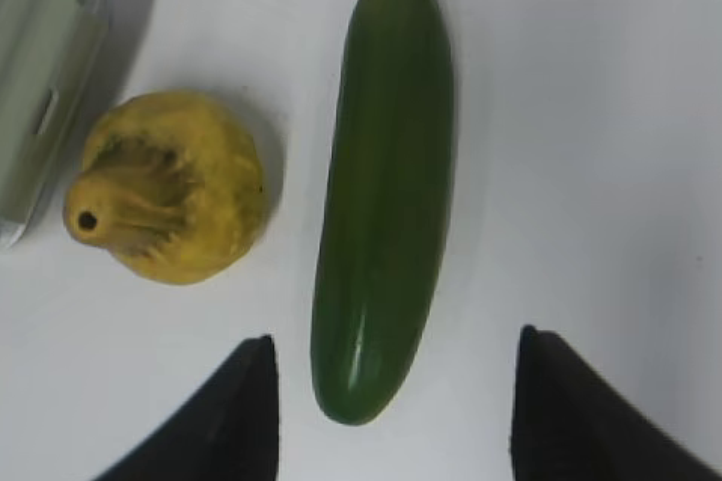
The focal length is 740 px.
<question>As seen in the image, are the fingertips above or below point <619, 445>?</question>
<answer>above</answer>
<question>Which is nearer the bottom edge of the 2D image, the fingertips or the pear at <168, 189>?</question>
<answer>the fingertips</answer>
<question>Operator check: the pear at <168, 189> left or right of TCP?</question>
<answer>left</answer>
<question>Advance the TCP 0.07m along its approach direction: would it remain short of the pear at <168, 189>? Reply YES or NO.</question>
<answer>YES</answer>
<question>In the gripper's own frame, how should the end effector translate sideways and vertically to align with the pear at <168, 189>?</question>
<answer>0.077m left, 0.022m down</answer>
